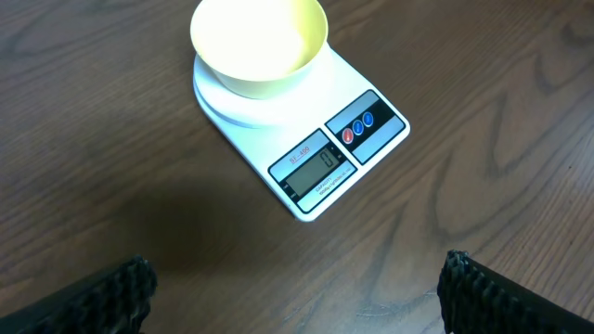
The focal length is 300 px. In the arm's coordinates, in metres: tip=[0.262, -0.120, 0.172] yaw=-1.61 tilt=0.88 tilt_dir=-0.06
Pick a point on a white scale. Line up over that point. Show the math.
White scale: at (312, 135)
Going straight down, the gripper lands at: (292, 292)
Gap right in the picture: about 0.017 m
Gap up in the picture: about 0.140 m
Picture right, in the arm's axes = (cos(yaw), sin(yaw)) = (cos(-1.61), sin(-1.61)) = (-0.039, -0.999)
Picture up, in the arm's axes = (-sin(yaw), cos(yaw)) = (0.999, -0.039)
Move = gap right * picture right + gap up * picture up = 0.017 * (-0.039, -0.999) + 0.140 * (0.999, -0.039) = (0.139, -0.022) m
Target = tip + move = (0.262, -0.120) + (0.139, -0.022) = (0.401, -0.142) m
Distance to move = sqrt(0.139^2 + (-0.022)^2) = 0.141 m
Lined up before the move (within 0.02 m)? 0.141 >= 0.02, so no
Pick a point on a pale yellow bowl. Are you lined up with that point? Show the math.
Pale yellow bowl: at (258, 37)
Going straight down, the gripper lands at: (292, 292)
Gap right in the picture: about -0.038 m
Gap up in the picture: about 0.233 m
Picture right, in the arm's axes = (cos(yaw), sin(yaw)) = (cos(-1.61), sin(-1.61)) = (-0.039, -0.999)
Picture up, in the arm's axes = (-sin(yaw), cos(yaw)) = (0.999, -0.039)
Move = gap right * picture right + gap up * picture up = -0.038 * (-0.039, -0.999) + 0.233 * (0.999, -0.039) = (0.234, 0.029) m
Target = tip + move = (0.262, -0.120) + (0.234, 0.029) = (0.496, -0.091) m
Distance to move = sqrt(0.234^2 + 0.029^2) = 0.236 m
Lined up (within 0.02 m)? 0.236 >= 0.02, so no
